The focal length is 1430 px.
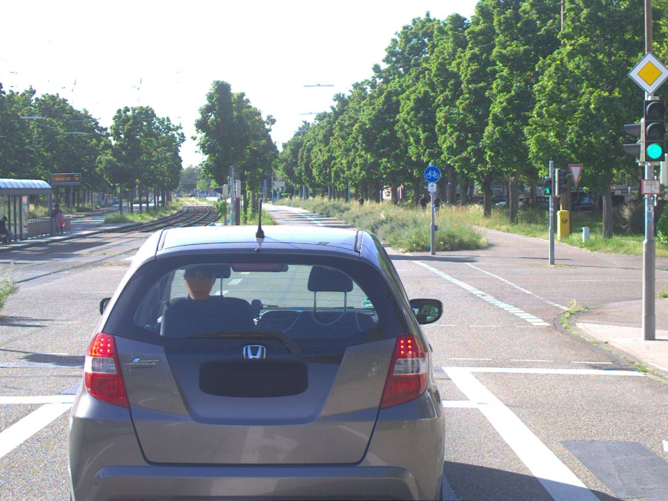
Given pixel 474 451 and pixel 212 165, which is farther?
pixel 212 165

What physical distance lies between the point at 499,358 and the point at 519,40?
52.0 meters

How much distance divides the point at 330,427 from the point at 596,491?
307 centimetres

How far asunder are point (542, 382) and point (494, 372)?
0.84 m

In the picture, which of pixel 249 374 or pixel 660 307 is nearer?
pixel 249 374

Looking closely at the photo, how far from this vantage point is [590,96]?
5300 centimetres

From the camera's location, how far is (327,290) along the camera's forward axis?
24.5 ft

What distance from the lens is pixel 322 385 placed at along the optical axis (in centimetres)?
604

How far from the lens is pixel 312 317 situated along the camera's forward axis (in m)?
6.42

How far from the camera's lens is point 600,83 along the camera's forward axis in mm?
54052

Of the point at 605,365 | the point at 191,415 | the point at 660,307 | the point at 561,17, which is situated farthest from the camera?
the point at 561,17

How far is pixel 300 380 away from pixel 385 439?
0.43 m

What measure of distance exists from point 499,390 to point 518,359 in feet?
11.2

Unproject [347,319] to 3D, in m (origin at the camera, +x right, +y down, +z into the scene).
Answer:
(0.07, 0.36, 7.41)

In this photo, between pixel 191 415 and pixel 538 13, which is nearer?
pixel 191 415

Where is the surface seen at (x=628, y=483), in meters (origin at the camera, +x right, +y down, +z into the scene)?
(1.78, 1.39, 8.62)

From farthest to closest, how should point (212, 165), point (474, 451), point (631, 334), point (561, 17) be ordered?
point (561, 17), point (212, 165), point (631, 334), point (474, 451)

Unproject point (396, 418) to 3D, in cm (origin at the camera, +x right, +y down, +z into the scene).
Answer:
(26, 70, 601)

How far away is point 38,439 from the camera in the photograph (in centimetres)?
1011

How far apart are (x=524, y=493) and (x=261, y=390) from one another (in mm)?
2827

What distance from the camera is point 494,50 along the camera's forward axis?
77195 mm

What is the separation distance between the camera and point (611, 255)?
4832 cm

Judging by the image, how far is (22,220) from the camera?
68.5 meters
